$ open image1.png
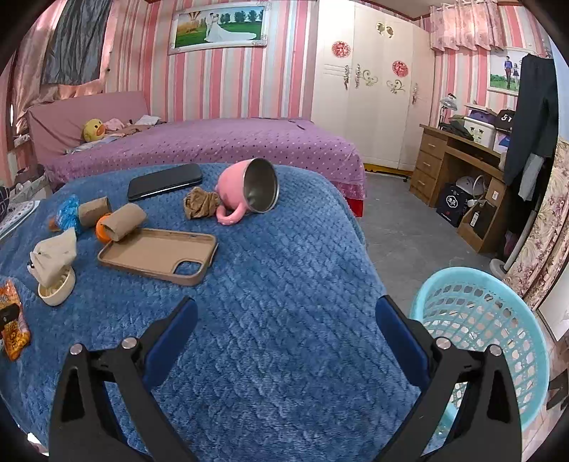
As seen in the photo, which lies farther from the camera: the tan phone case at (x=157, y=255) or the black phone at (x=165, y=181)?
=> It would be the black phone.
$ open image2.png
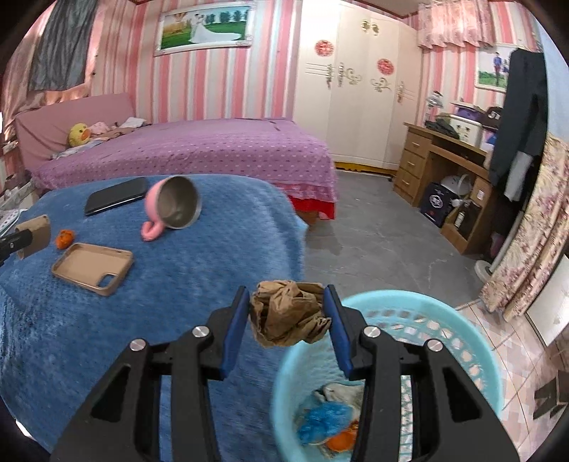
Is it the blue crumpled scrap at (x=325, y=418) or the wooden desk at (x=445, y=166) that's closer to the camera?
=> Looks like the blue crumpled scrap.
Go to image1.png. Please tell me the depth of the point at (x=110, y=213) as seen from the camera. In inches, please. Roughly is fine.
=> The depth is 10 inches.
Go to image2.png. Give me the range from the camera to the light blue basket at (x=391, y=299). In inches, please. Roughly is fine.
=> I'd estimate 9 inches.
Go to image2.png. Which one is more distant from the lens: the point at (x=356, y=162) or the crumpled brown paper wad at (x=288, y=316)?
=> It's the point at (x=356, y=162).
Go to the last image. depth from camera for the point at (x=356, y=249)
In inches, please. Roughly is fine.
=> Roughly 45 inches.
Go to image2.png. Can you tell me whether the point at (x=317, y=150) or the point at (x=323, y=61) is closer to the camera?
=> Pretty sure it's the point at (x=317, y=150).
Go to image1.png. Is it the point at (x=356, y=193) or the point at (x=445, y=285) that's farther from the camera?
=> The point at (x=356, y=193), I'd say.
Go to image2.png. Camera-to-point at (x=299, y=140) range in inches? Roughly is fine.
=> The point at (x=299, y=140) sits about 40 inches away.
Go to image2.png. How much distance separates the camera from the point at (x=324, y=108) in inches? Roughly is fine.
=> It's 80 inches away.
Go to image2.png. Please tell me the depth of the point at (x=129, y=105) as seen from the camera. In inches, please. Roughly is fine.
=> Maybe 81 inches.
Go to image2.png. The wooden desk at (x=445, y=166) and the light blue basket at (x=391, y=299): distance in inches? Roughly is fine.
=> ~77 inches
